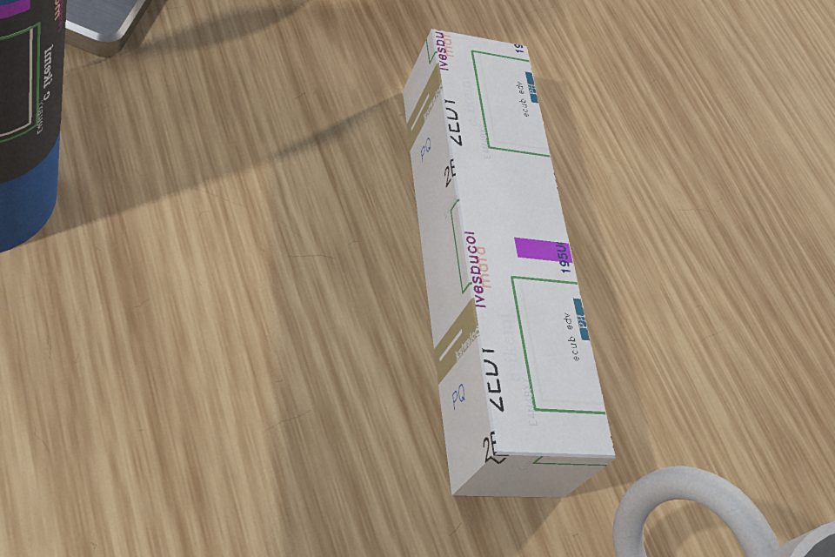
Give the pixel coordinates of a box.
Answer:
(500, 277)

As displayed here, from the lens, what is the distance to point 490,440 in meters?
0.314

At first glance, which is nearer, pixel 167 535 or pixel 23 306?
pixel 167 535

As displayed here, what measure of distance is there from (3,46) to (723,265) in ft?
1.063

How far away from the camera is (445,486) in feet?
1.127

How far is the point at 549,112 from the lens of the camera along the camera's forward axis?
1.530 feet

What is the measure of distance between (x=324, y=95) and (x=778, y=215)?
0.235 metres

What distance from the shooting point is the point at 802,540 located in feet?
0.849

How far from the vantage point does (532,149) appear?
15.34 inches

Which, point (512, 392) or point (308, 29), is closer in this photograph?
point (512, 392)

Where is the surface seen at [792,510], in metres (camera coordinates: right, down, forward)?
(0.151, 0.094, 0.389)

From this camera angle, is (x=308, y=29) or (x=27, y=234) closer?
(x=27, y=234)

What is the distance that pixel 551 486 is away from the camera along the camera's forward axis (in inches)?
13.55

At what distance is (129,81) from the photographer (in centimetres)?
39.2

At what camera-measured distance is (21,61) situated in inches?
10.45

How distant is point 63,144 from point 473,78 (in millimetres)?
164

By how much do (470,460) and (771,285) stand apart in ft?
0.669

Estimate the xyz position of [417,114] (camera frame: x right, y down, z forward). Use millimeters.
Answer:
(0, -71, 416)
